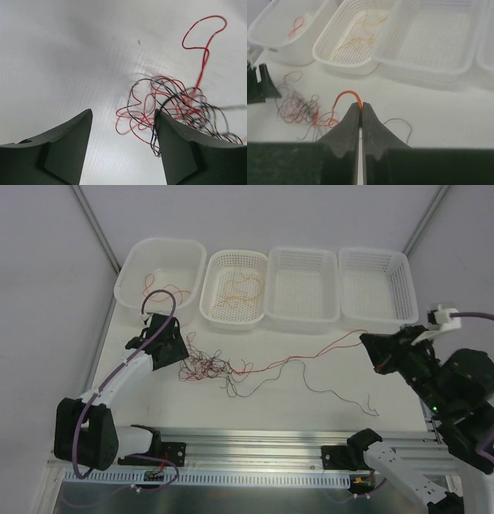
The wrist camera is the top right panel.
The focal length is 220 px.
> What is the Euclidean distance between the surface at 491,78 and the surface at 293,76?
64.3 cm.
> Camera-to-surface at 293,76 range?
80.8 cm.
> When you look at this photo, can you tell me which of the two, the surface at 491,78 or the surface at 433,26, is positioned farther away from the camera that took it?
The surface at 433,26.
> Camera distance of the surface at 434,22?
74.5 cm.
